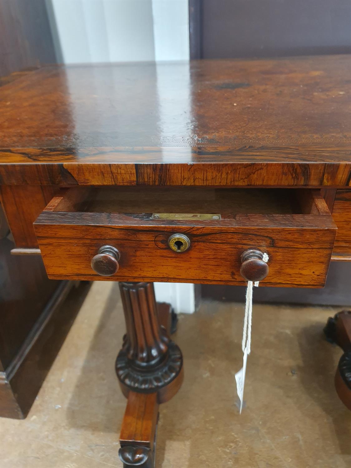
Is it the open drawer or the white paper tag that's closer to the camera?
Answer:
The open drawer
the white string, width
I need it in inches.
Answer:
Approx. 0.3 inches
What's the real length of the brass lock plate located at (x=185, y=216), longest dimension, in inches?
Answer:
Approx. 2.9 inches
